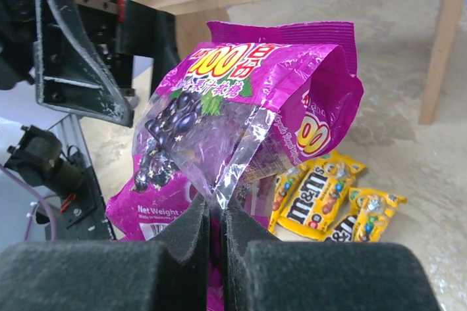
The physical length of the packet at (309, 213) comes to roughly 12.1cm.
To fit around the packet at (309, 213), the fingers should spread 5.5cm.
